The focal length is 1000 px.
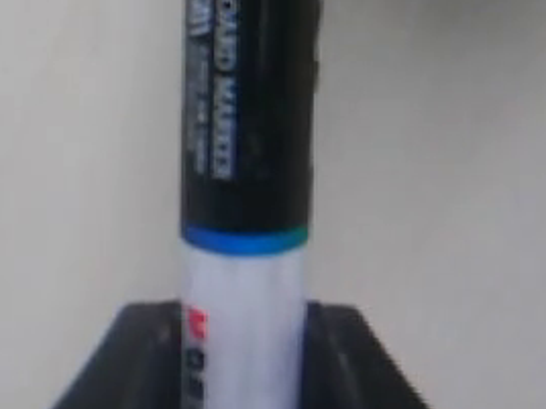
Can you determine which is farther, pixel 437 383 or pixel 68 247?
pixel 68 247

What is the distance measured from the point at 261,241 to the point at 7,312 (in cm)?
14.4

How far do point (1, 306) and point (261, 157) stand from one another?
0.489ft

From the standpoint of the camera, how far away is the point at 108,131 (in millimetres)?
199

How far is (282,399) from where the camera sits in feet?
0.34

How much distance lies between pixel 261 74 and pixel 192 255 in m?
0.02

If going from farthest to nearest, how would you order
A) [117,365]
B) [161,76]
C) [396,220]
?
[161,76]
[396,220]
[117,365]

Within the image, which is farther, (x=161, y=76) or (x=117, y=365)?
(x=161, y=76)

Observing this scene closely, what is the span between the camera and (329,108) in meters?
0.17

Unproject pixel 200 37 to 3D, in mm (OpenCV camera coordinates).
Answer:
(-7, -15, 91)

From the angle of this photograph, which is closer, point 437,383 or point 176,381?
point 176,381

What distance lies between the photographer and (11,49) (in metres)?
0.21

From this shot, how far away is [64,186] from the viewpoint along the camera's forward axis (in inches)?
8.22

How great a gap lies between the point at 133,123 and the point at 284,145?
10.6 centimetres

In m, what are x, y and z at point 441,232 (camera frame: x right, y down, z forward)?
(0.027, 0.004, 0.162)

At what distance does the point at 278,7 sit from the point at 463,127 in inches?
2.92

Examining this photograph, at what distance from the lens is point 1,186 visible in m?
0.22

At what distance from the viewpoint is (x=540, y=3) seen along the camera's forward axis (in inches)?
5.76

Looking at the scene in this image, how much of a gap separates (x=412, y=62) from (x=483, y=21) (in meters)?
0.01

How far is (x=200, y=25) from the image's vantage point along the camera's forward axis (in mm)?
91

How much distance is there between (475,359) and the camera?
163 mm

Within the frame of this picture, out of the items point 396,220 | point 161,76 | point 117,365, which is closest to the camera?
point 117,365

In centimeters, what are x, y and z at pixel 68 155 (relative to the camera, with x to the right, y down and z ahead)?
(-4.3, -1.0, 20.7)
